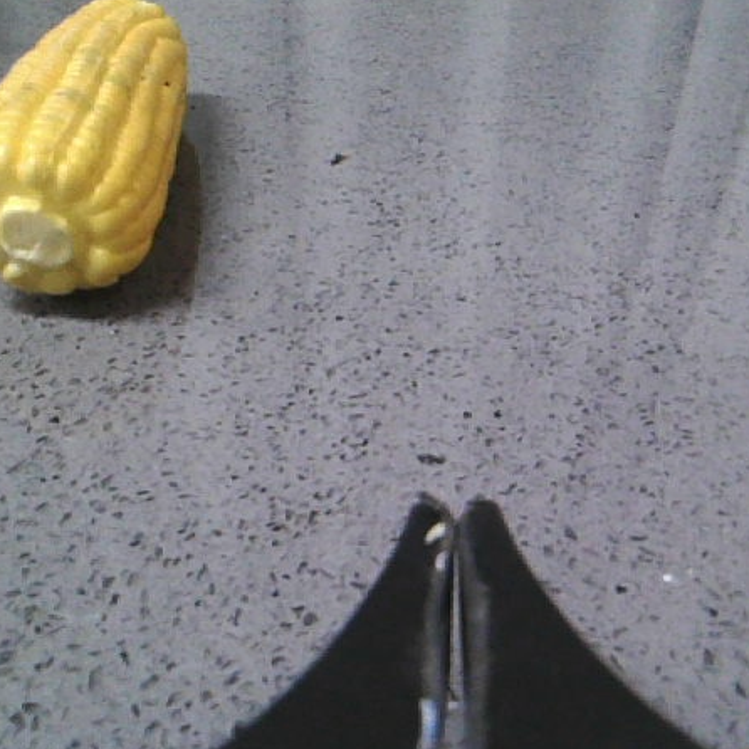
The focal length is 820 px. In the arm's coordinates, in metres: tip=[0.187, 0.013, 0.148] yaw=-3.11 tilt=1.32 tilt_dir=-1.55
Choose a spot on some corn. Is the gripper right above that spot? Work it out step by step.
Corn: pixel (73, 143)
Where the gripper would land: (449, 715)
Gap right in the image ≈ -0.092 m
Gap up in the image ≈ 0.116 m
Image right, in the arm's axes = (cos(yaw), sin(yaw)) = (cos(-3.11), sin(-3.11)) = (-1.000, -0.032)
Image up, in the arm's axes = (-sin(yaw), cos(yaw)) = (0.032, -1.000)
Move = gap right · image right + gap up · image up = -0.092 · (-1.000, -0.032) + 0.116 · (0.032, -1.000) = (0.096, -0.113) m
Target = tip + move = (0.187, 0.013) + (0.096, -0.113) = (0.283, -0.100) m
Distance to move = √(0.096² + (-0.113)²) = 0.148 m
Lined up (within 0.02 m)? 0.148 ≥ 0.02, so no
